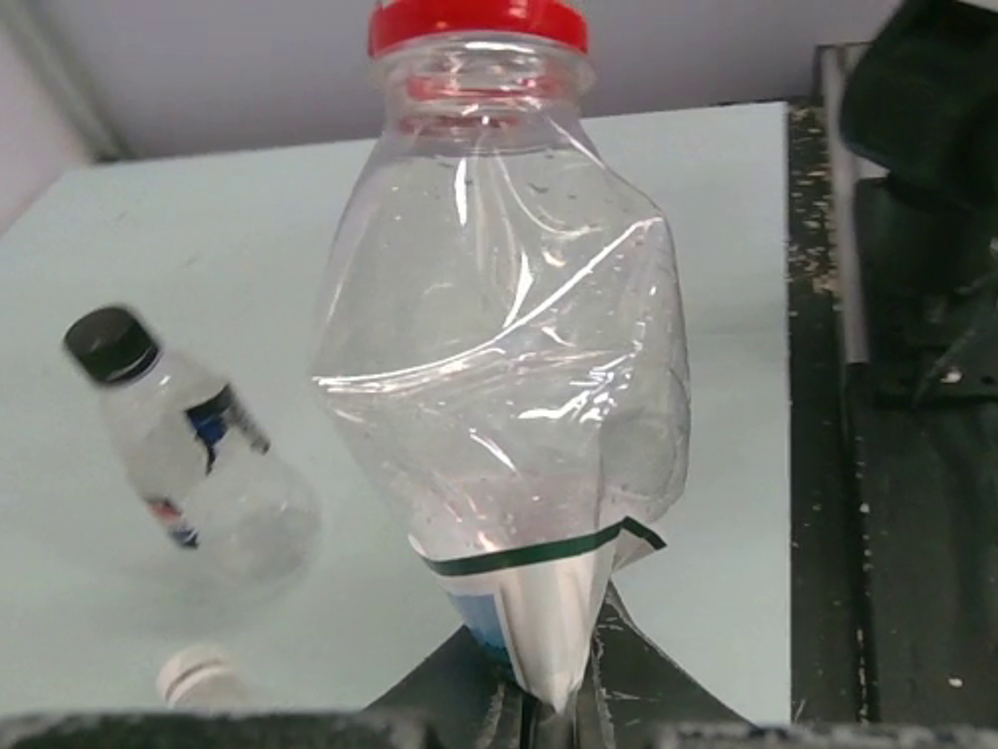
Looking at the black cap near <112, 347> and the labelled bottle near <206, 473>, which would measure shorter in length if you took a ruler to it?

The black cap

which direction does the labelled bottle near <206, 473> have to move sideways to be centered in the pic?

Right

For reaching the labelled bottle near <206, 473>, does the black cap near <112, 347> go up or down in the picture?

Down

